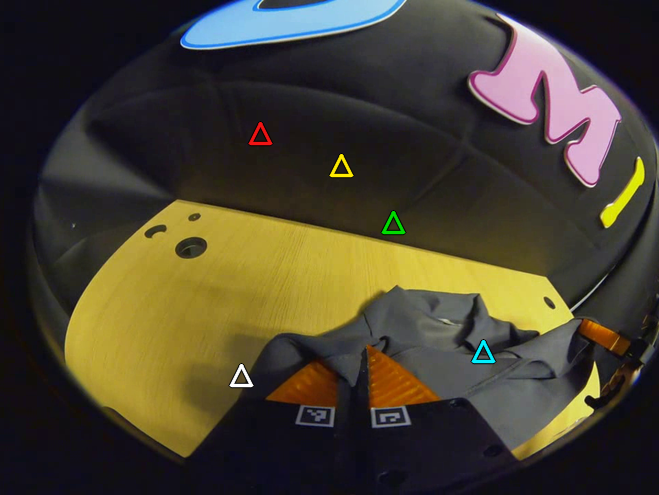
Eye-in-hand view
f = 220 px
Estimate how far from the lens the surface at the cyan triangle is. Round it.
23 cm
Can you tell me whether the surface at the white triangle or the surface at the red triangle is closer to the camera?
the surface at the white triangle
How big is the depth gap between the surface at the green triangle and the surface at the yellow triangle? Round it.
8 cm
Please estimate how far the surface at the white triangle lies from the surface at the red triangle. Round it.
32 cm
